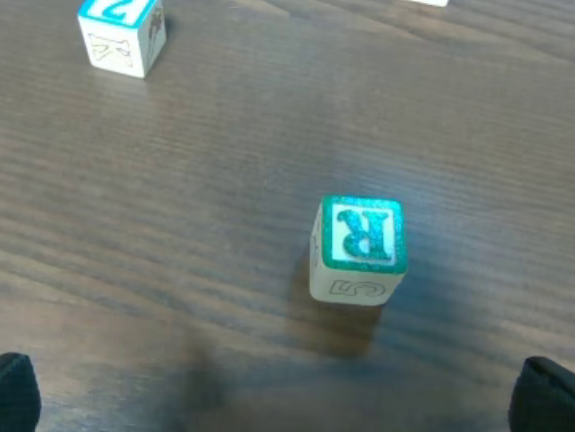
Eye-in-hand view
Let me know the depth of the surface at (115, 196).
21.8 centimetres
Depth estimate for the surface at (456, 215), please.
23.0 centimetres
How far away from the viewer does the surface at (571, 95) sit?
27.4 centimetres
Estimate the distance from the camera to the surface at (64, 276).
19.9 centimetres
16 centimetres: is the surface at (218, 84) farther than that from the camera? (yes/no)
yes
